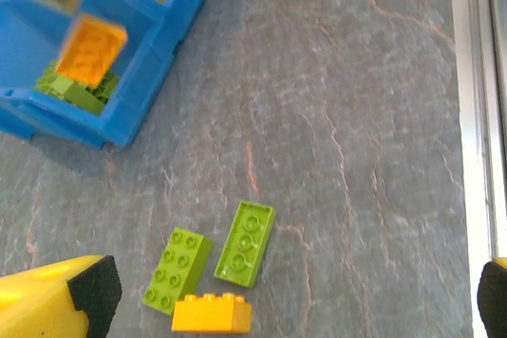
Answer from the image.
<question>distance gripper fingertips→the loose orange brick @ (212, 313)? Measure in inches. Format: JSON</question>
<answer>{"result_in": 7.8}</answer>
